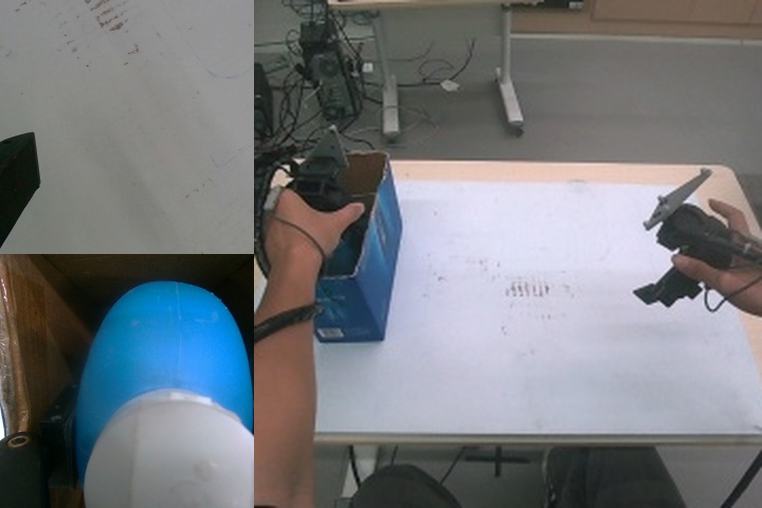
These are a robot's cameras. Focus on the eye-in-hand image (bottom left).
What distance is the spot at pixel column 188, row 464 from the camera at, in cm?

5.0

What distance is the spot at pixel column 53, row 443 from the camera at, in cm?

7.3

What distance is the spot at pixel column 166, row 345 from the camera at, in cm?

6.9

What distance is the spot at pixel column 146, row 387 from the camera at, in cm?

6.6

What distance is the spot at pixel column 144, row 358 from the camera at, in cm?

6.9

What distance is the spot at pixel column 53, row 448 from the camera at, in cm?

7.4

